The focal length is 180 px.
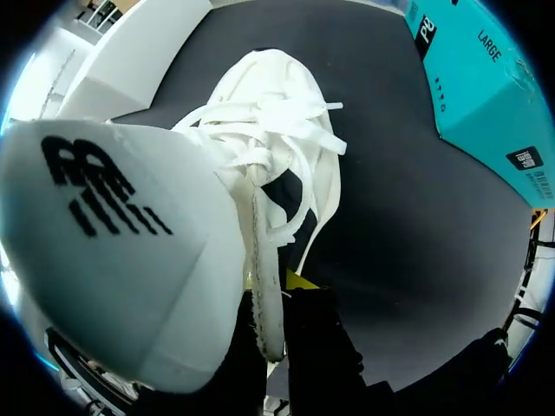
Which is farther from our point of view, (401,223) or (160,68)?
(160,68)

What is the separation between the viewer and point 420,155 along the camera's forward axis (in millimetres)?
144

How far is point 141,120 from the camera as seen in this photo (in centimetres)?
21.9

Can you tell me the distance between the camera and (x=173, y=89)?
207mm

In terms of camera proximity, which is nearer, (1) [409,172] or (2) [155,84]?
(1) [409,172]

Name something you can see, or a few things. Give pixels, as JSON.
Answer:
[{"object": "shoe", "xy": [277, 130]}]

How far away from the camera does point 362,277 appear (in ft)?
0.502

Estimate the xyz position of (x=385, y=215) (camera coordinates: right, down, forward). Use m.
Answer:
(0.100, 0.010, 0.151)

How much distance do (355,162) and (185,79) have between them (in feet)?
0.872

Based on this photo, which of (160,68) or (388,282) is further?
(160,68)

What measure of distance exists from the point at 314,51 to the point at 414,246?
0.252 m

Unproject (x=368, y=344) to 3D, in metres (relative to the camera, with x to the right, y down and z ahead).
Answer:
(0.103, 0.161, 0.147)

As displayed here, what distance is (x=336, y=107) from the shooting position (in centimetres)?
16.0

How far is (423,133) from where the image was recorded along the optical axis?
0.143m

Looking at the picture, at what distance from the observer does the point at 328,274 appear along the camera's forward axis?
160 millimetres

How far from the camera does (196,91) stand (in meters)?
0.197

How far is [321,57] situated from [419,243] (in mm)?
237

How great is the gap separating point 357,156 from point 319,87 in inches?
3.45
